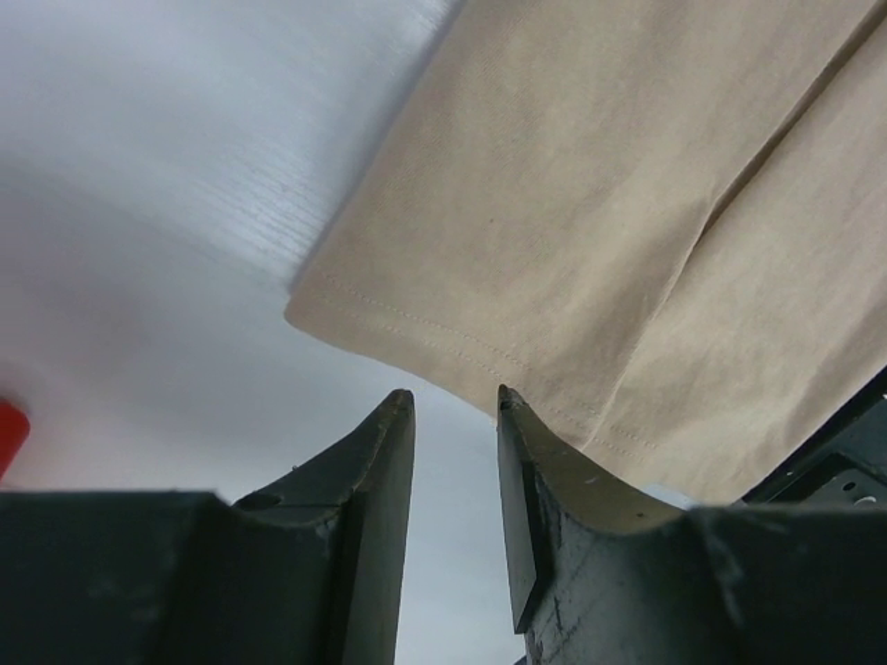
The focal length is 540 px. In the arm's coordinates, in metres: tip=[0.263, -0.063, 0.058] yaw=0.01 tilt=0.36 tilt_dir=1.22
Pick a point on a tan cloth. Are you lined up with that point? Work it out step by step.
Tan cloth: at (513, 241)
Spot straight below the gripper: (438, 321)
Error right in the picture: about 0.024 m
Error up in the picture: about 0.028 m
Picture right, in the arm's axes = (cos(yaw), sin(yaw)) = (cos(0.01), sin(0.01)) = (1.000, 0.010)
Picture up, in the arm's axes = (-sin(yaw), cos(yaw)) = (-0.010, 1.000)
Move = error right * picture right + error up * picture up = 0.024 * (1.000, 0.010) + 0.028 * (-0.010, 1.000) = (0.024, 0.028) m
Target = tip + move = (0.263, -0.063) + (0.024, 0.028) = (0.287, -0.035) m
Length of the move = sqrt(0.024^2 + 0.028^2) = 0.037 m
Lined up (within 0.02 m)? 0.037 >= 0.02, so no
